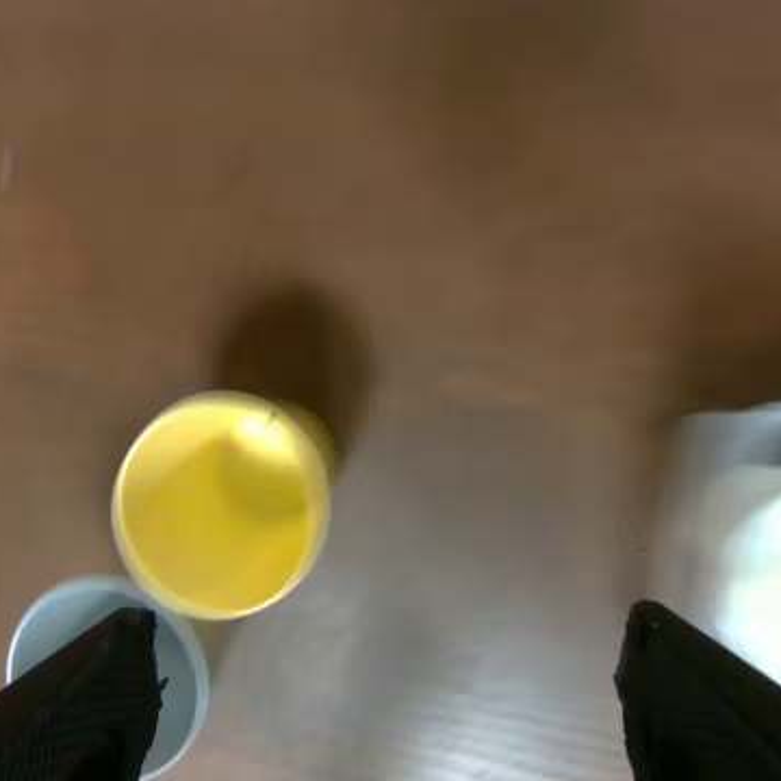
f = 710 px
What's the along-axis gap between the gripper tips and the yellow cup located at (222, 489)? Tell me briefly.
The approach-axis offset between the TCP and the yellow cup located at (222, 489) is 7.6in.
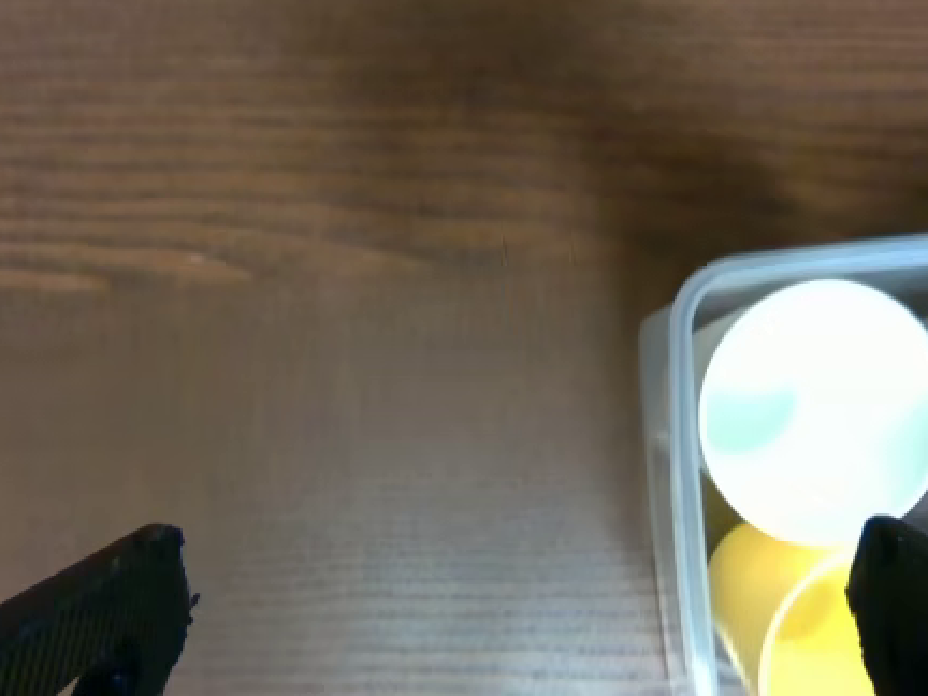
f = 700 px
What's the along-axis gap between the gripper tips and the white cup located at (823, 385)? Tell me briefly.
The approach-axis offset between the TCP and the white cup located at (823, 385) is 4.4in.
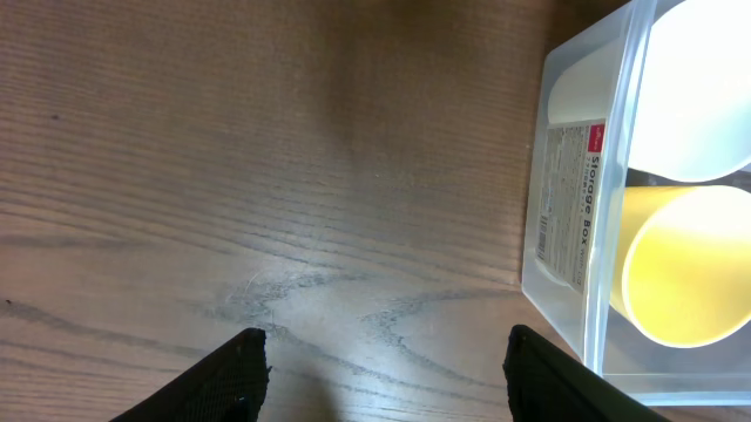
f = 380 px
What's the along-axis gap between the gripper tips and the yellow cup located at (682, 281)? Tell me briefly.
The approach-axis offset between the TCP and the yellow cup located at (682, 281) is 3.6in.
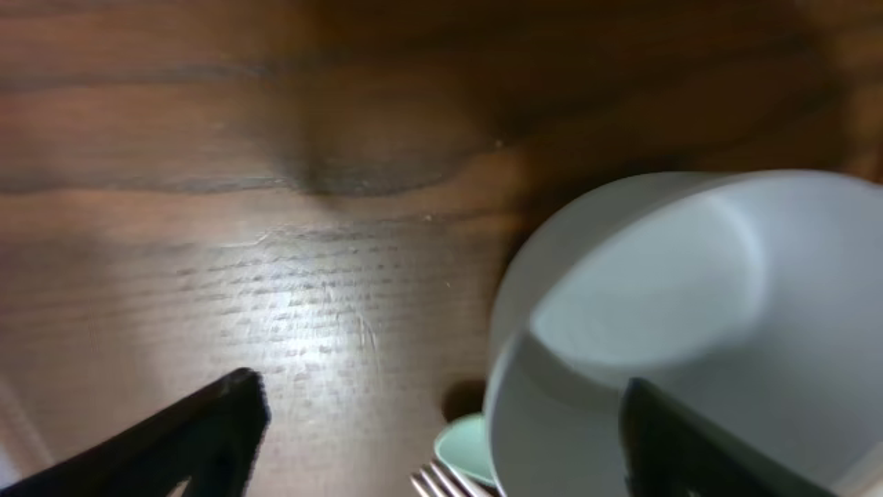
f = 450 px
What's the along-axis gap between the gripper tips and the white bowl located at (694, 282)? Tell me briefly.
The approach-axis offset between the TCP and the white bowl located at (694, 282) is 2.5in.
